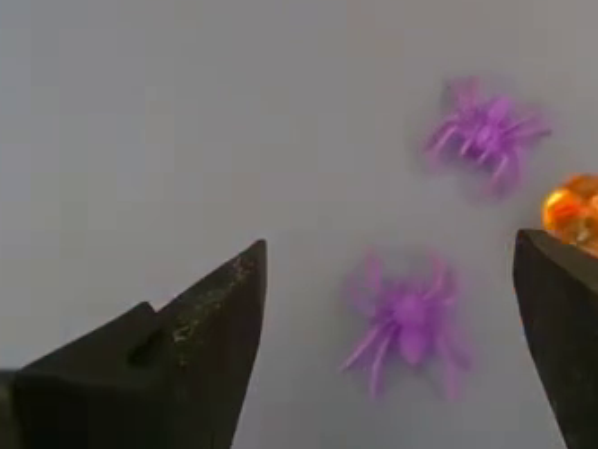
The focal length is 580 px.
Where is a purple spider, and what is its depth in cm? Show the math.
Pixel: (491, 132)
Endpoints: (467, 163), (505, 97)
Apparent size = √((505 − 467)² + (163 − 97)²) = 76 px
Real size ≈ 2.0 cm
Depth = focal length × real size / apparent size = 580 × 2.0 / 76 = 15.3 cm
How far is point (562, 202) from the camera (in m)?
0.13
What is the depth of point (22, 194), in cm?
14.3
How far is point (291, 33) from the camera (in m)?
0.16
